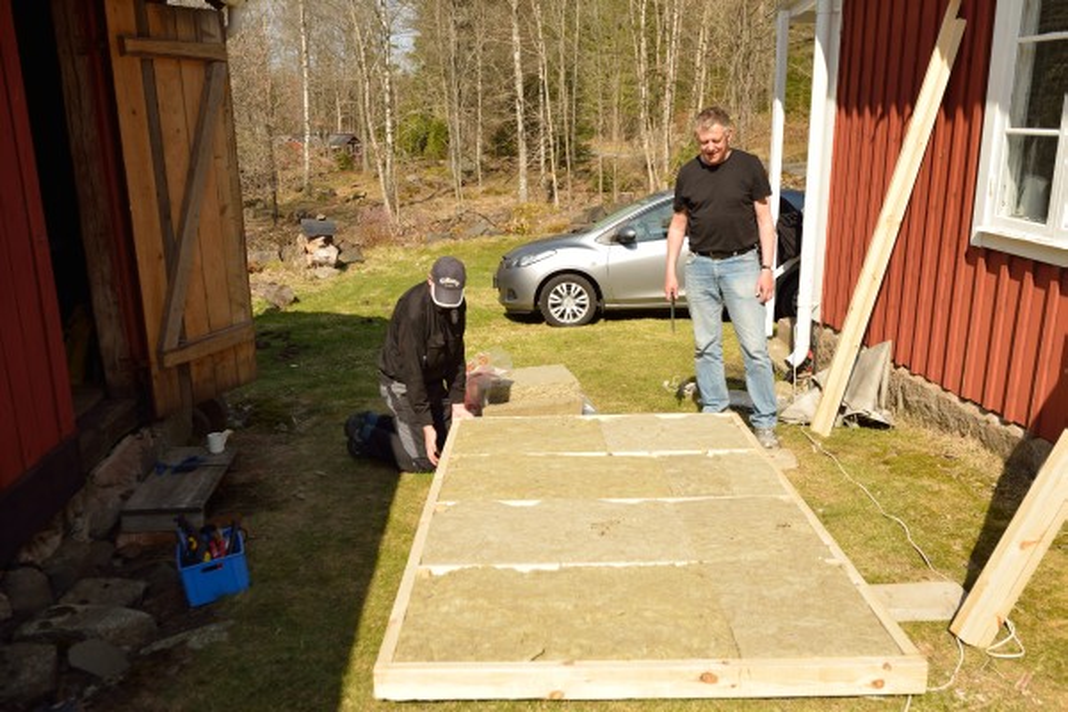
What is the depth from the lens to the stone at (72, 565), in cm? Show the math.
Edge pixels: (95, 543), (51, 587)
Real size across the view: about 32.1 cm
Size in pixels = sqrt((95 - 51)^2 + (587 - 543)^2) = 62 px
Focal length: about 850 px
Depth = focal length * real size / size in pixels = 850 * 32.1 / 62 = 440.1 cm
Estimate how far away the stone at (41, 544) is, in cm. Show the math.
Edge pixels: (18, 562), (64, 530)
Real size across the view: about 28.6 cm
Size in pixels = sqrt((64 - 18)^2 + (562 - 530)^2) = 56 px
Depth = focal length * real size / size in pixels = 850 * 28.6 / 56 = 434.1 cm
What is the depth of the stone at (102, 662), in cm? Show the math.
Edge pixels: (69, 646), (127, 669)
Real size across the view: about 26.3 cm
Size in pixels = sqrt((127 - 69)^2 + (669 - 646)^2) = 62 px
Depth = focal length * real size / size in pixels = 850 * 26.3 / 62 = 360.6 cm
